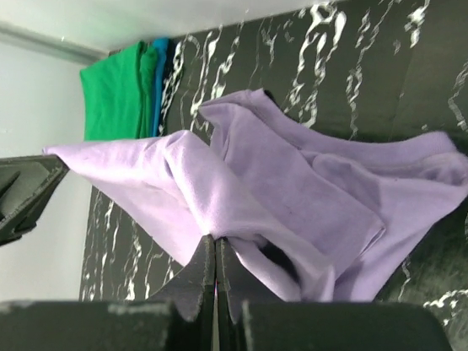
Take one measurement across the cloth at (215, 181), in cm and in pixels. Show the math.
Real size ≈ 27.3 cm
Edge pixels: (62, 146), (426, 231)
Apparent size = sqrt((426 - 62)^2 + (231 - 146)^2) = 374 px
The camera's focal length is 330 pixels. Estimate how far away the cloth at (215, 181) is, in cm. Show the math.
Depth = focal length * real size / apparent size = 330 * 27.3 / 374 = 24.1 cm
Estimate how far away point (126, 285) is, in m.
0.57
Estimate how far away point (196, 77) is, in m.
0.44
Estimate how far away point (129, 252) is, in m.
0.57
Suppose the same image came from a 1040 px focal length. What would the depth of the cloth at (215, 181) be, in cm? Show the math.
Depth = focal length * real size / apparent size = 1040 * 27.3 / 374 = 75.9 cm
